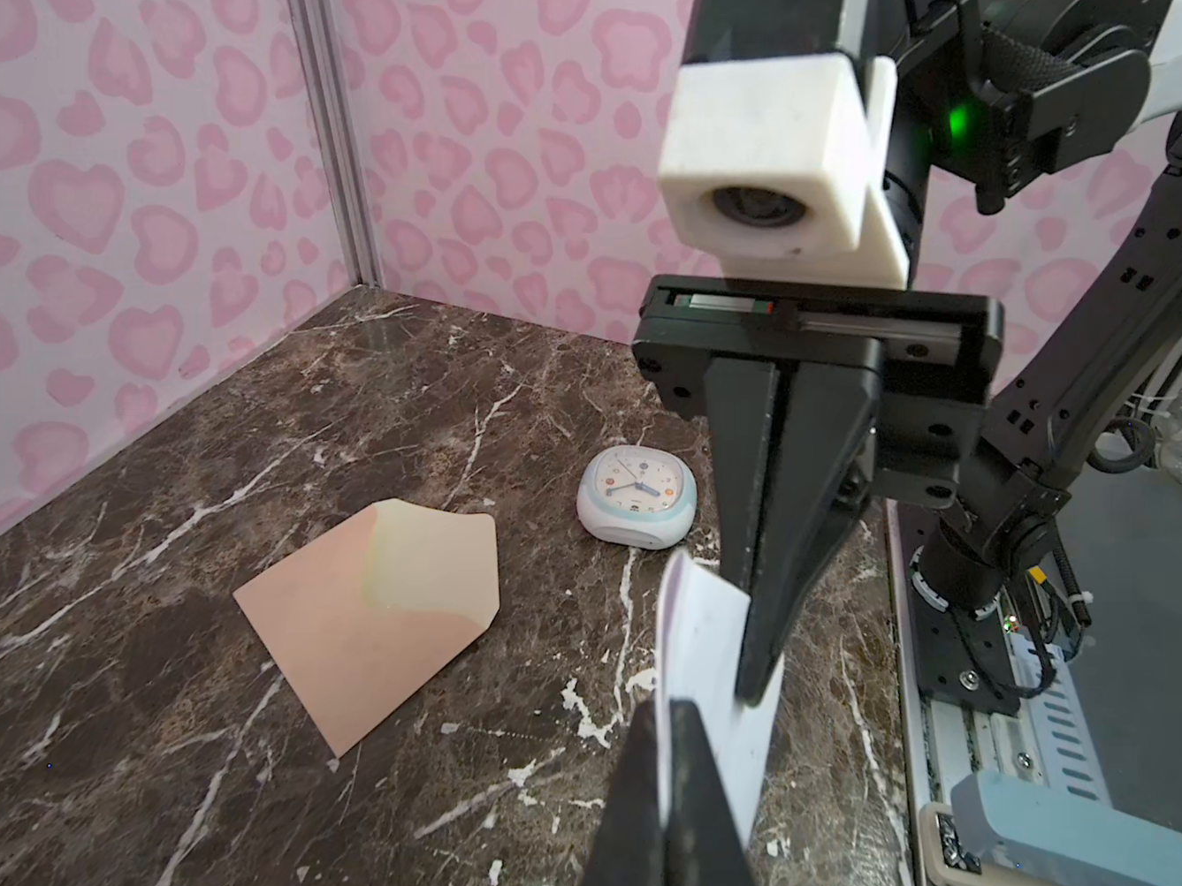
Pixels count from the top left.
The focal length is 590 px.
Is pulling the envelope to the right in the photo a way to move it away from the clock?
no
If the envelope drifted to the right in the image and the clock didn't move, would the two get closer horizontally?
yes
